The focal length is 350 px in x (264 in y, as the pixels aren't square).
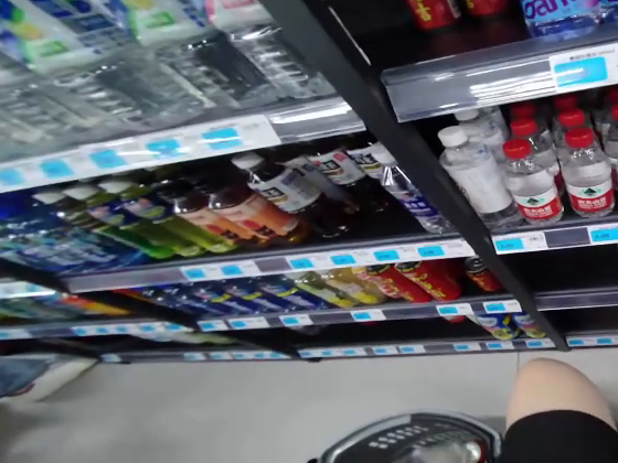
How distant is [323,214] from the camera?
0.65 metres

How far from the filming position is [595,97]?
412mm

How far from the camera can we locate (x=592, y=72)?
205 millimetres

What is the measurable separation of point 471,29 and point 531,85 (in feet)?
0.80

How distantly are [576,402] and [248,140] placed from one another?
2.255 ft

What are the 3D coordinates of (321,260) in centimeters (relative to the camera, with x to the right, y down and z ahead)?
(1.7, 6.5, 68.8)

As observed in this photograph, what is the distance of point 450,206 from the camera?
0.43 m

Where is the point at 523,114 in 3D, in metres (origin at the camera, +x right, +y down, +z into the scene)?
(0.250, -0.212, 0.410)

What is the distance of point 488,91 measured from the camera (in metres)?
0.27

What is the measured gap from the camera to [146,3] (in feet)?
1.17

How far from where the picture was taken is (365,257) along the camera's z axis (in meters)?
0.63

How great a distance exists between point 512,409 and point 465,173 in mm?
485

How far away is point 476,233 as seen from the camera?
465 mm

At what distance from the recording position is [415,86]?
1.003ft

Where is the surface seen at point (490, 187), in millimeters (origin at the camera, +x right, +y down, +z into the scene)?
(187, -67, 390)
